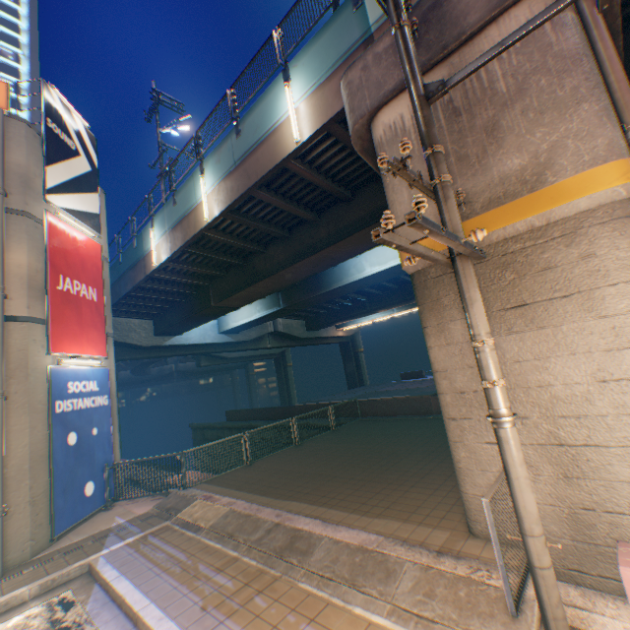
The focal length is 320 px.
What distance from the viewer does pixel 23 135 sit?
9.16 meters

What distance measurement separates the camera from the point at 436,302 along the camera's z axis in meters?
5.45

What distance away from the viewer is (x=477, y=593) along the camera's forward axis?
3850 mm

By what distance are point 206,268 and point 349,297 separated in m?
16.6

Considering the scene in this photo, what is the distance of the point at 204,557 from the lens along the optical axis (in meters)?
6.09

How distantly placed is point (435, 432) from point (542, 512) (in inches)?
299

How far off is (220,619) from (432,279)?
603cm

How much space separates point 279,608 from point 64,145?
14.3 metres

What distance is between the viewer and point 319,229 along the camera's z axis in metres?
12.9

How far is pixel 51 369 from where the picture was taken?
8.68 m

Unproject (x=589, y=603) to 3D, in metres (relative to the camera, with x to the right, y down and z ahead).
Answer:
(2.94, 3.10, 3.38)

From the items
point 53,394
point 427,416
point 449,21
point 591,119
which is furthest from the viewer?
point 427,416

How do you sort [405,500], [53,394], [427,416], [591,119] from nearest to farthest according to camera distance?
[591,119] < [405,500] < [53,394] < [427,416]

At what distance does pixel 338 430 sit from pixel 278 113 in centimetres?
1308

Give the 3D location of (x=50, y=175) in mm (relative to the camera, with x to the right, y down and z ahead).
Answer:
(-8266, -4356, 9852)

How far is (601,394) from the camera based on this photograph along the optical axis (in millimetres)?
4008

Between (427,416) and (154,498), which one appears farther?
(427,416)

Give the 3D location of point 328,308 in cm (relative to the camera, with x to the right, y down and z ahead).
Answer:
(142, -68, 3362)

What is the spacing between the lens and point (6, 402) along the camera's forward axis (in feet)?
25.0

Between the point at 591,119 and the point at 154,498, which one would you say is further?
the point at 154,498

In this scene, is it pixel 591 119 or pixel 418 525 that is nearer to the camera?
pixel 591 119

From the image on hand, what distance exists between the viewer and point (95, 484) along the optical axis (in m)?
9.67

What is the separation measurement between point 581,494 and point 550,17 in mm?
5474
